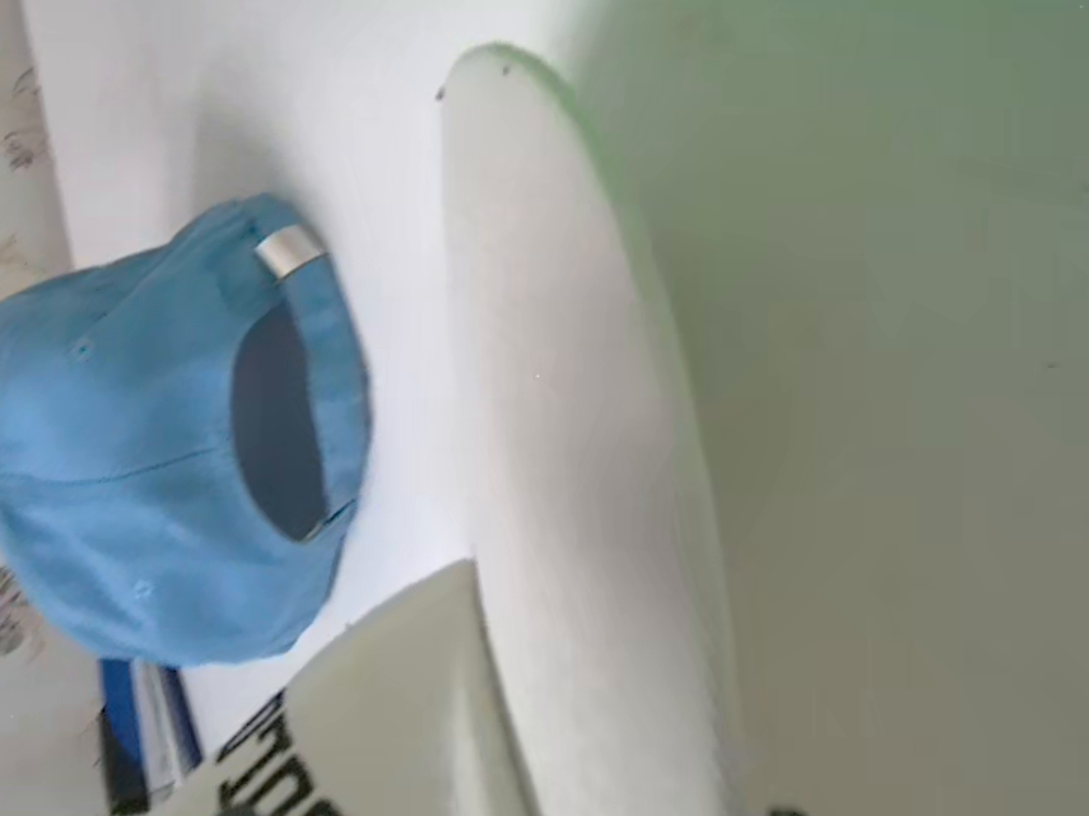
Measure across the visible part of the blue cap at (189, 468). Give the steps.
Physical size ≈ 14.9 cm
Edges: (101, 266), (271, 654)
Size in pixels = sqrt((271 - 101)^2 + (654 - 266)^2) = 424 px
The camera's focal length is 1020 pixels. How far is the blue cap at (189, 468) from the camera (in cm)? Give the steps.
Distance from the camera = focal length * physical size / size in pixels = 1020 * 14.9 / 424 = 35.8 cm
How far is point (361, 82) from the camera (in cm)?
32.2
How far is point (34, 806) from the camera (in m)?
0.779
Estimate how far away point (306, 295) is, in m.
0.356
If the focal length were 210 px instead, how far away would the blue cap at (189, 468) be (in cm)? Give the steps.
Distance from the camera = focal length * physical size / size in pixels = 210 * 14.9 / 424 = 7.4 cm
